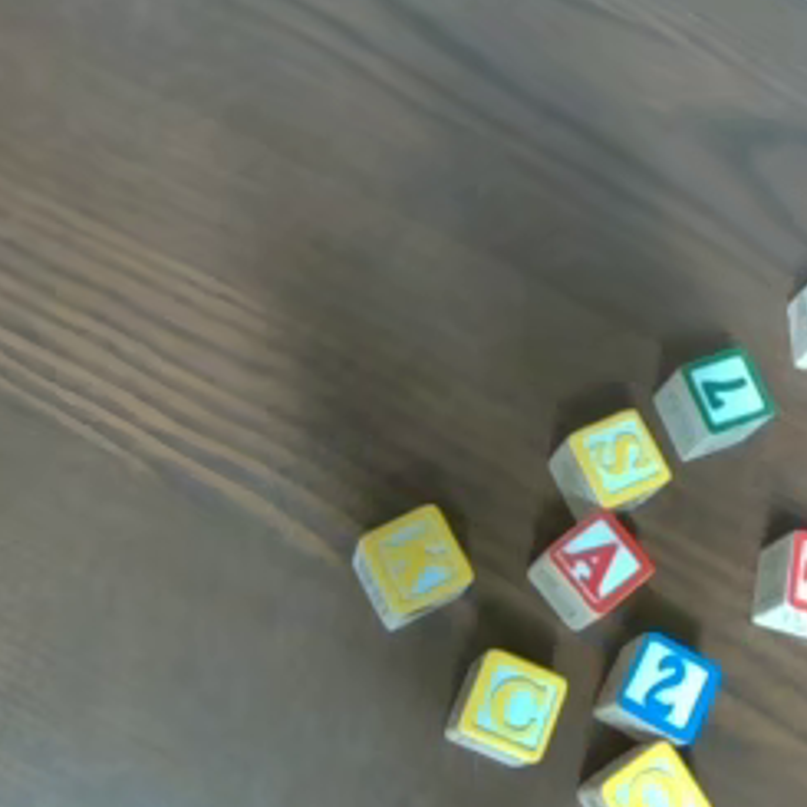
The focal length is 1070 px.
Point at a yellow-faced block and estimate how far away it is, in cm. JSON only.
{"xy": [512, 703], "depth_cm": 35.5}
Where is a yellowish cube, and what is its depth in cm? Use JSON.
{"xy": [406, 555], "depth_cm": 36.3}
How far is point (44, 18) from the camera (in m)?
0.430
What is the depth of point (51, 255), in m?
0.400
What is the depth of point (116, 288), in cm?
40.2
